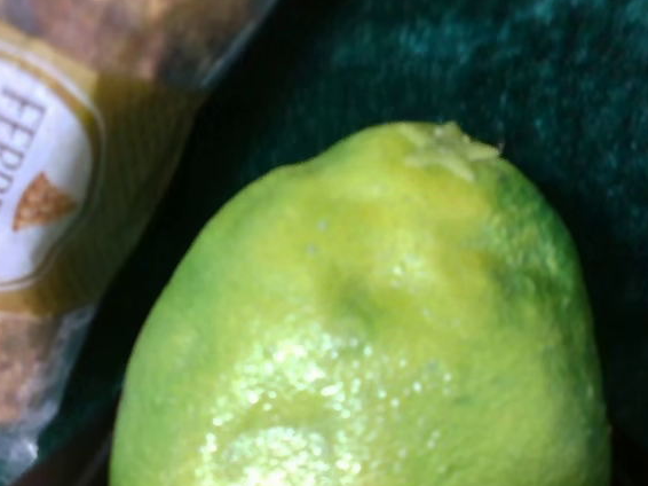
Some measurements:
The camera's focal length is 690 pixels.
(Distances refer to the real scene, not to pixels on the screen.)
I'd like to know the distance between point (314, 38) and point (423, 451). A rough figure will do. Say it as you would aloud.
Eight centimetres.
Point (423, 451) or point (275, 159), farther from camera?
Point (275, 159).
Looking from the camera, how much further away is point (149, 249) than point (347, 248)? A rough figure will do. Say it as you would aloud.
Six centimetres.
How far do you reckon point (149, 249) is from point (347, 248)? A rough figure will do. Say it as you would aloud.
Seven centimetres.
